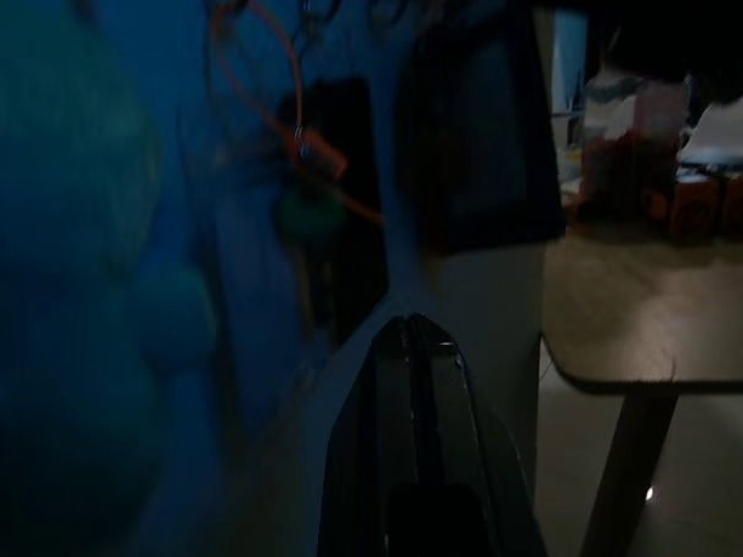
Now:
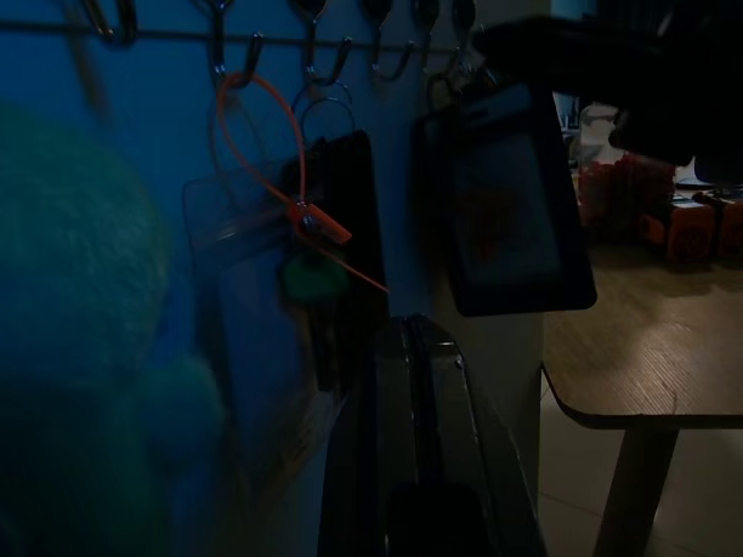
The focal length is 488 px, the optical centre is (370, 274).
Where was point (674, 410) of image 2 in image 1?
[672, 376]
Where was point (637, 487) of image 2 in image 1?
[634, 456]
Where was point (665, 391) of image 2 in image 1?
[664, 358]
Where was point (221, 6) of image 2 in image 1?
out of view
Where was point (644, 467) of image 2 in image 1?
[641, 436]
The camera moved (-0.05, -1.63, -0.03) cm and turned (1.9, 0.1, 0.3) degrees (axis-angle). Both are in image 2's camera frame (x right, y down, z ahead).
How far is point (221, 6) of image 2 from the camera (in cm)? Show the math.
Match in image 1: out of view, so can't triangulate
Estimated depth ≈ 13.2 cm
